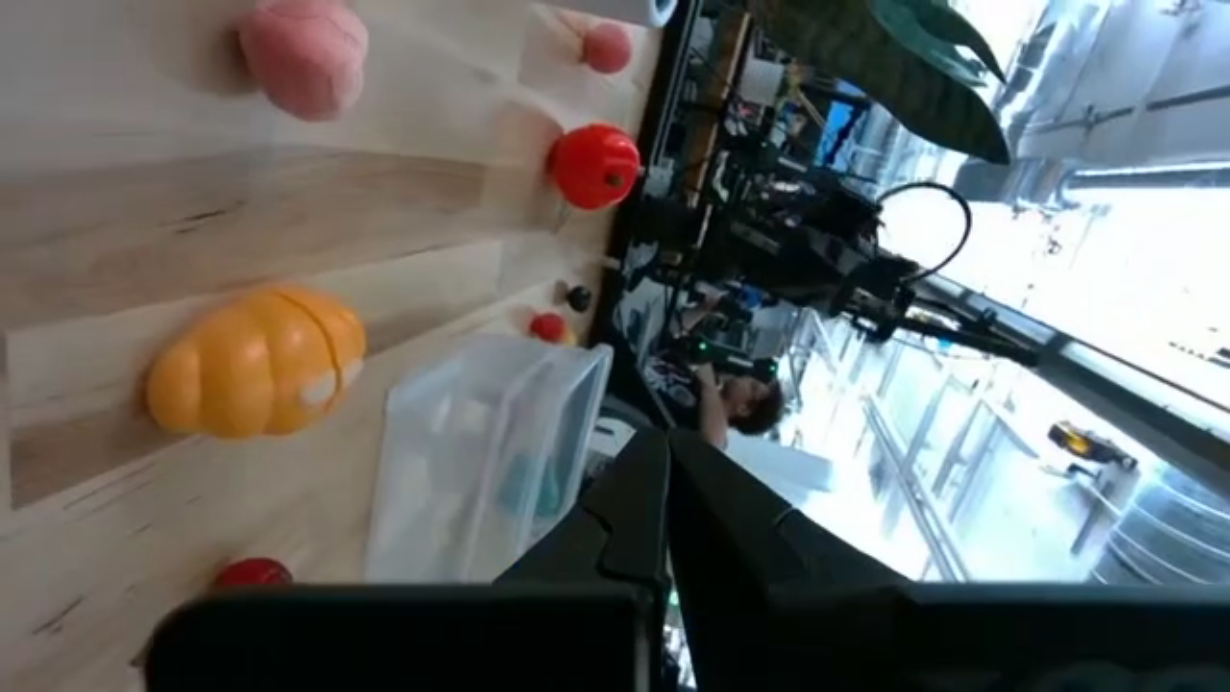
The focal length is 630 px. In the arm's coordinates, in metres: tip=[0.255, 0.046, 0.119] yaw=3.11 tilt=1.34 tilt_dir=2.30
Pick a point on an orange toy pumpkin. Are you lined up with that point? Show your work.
Orange toy pumpkin: at (254, 373)
Going straight down, the gripper lands at: (35, 251)
Offset right in the picture ~ 0.001 m
Offset up in the picture ~ -0.050 m
Picture right, in the arm's axes = (cos(yaw), sin(yaw)) = (cos(3.11), sin(3.11)) = (-1.000, 0.032)
Picture up, in the arm's axes = (-sin(yaw), cos(yaw)) = (-0.032, -1.000)
Move = offset right * picture right + offset up * picture up = 0.001 * (-1.000, 0.032) + (-0.050) * (-0.032, -1.000) = (0.001, 0.050) m
New position = tip + move = (0.255, 0.046) + (0.001, 0.050) = (0.256, 0.096) m
Length of the move = sqrt(0.001**2 + 0.050**2) = 0.050 m
Lined up (within 0.02 m)? 0.050 >= 0.02, so no
